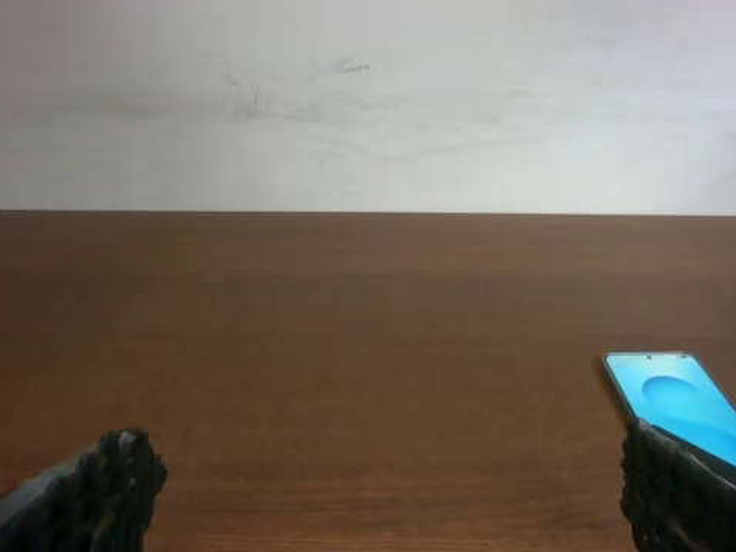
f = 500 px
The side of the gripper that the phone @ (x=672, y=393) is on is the right.
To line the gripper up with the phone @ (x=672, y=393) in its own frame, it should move 7 in to the right and 6 in down.
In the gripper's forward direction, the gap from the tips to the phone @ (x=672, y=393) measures 8 in.
